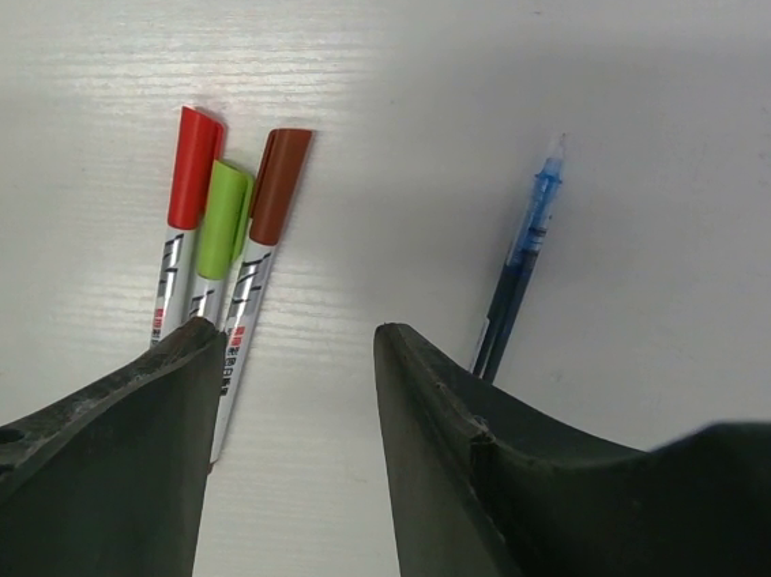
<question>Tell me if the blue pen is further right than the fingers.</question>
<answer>yes</answer>
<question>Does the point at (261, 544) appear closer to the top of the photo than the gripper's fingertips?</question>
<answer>no</answer>
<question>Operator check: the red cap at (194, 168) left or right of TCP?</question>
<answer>left</answer>
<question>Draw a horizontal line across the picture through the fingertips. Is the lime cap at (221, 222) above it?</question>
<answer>yes</answer>
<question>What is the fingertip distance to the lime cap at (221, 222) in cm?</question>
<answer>7.1 centimetres</answer>
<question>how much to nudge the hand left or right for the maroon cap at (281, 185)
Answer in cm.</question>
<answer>0.6 centimetres to the left</answer>
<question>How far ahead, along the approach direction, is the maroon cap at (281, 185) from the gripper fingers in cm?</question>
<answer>6.6 centimetres</answer>
